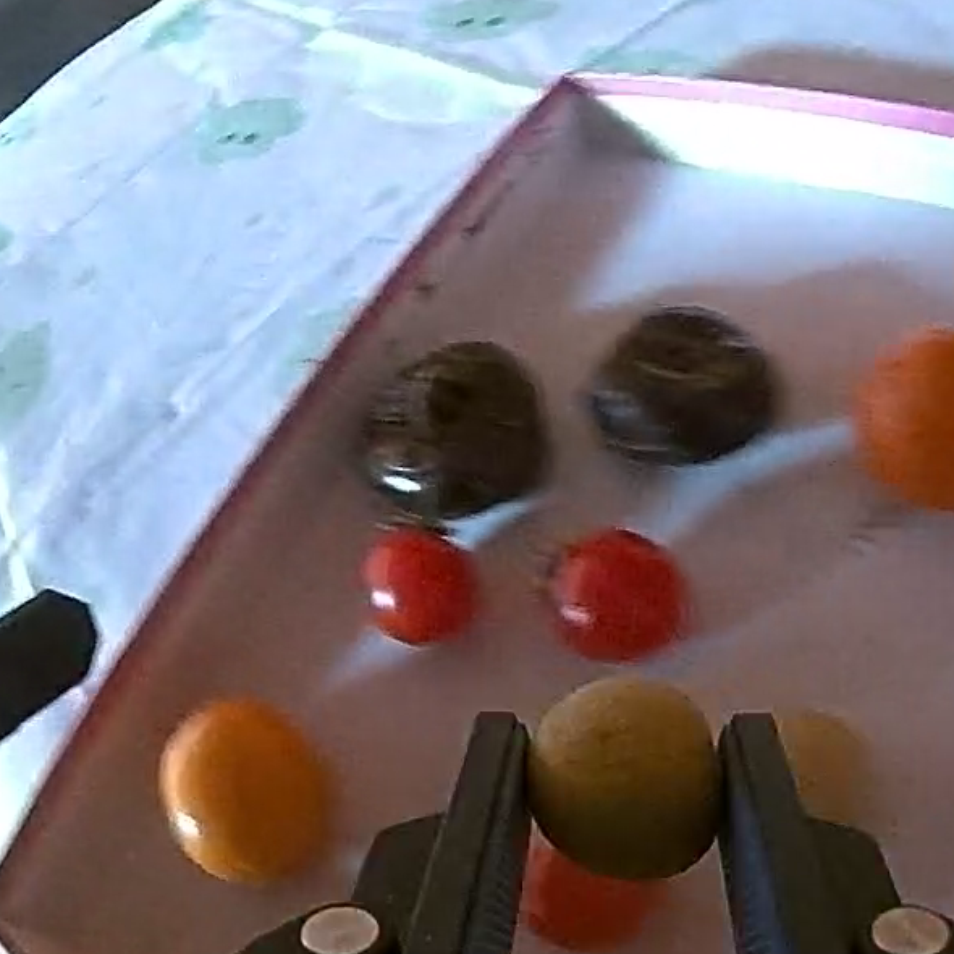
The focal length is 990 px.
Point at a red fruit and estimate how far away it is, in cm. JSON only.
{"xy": [620, 592], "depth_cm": 19.8}
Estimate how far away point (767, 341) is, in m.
0.254
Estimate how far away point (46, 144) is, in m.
0.460
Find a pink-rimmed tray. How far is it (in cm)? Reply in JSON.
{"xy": [825, 220], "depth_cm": 27.5}
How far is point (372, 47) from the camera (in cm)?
40.9
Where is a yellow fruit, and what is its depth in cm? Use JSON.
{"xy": [620, 775], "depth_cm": 10.6}
